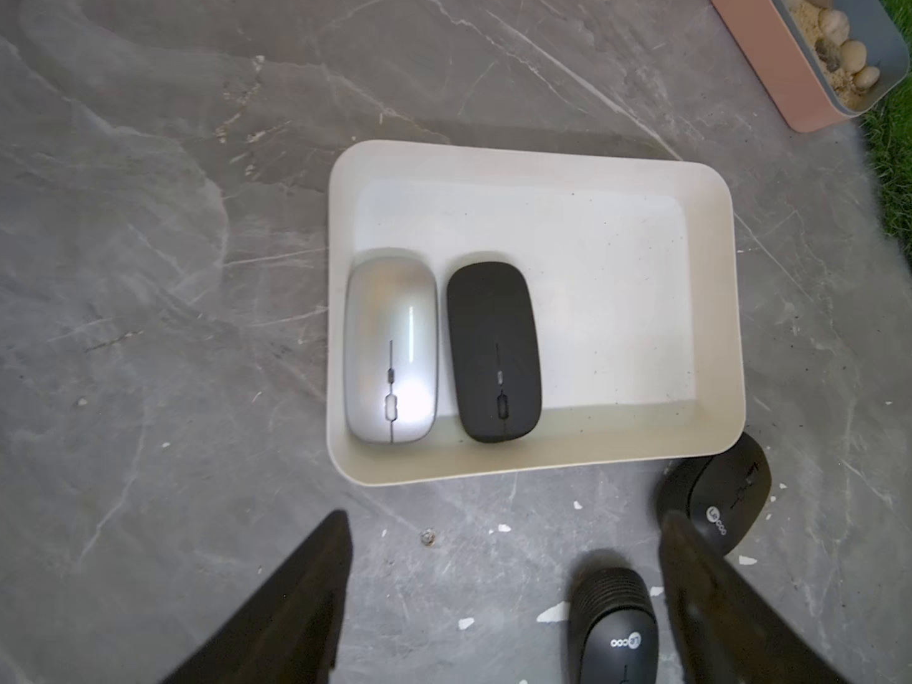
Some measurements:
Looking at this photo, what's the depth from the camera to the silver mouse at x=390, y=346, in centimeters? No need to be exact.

25 cm

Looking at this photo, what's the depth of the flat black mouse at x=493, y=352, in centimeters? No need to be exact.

27 cm

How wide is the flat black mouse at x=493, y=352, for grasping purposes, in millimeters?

57 mm

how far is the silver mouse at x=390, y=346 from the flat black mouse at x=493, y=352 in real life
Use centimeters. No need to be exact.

6 cm

